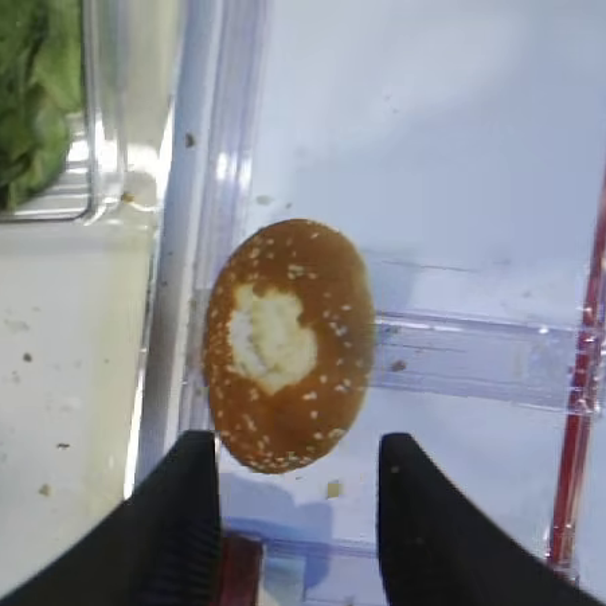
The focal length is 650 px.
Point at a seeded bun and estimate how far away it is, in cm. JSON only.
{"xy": [288, 343], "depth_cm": 21.4}
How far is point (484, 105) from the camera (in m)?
0.284
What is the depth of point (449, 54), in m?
0.283
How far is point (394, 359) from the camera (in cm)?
29.4
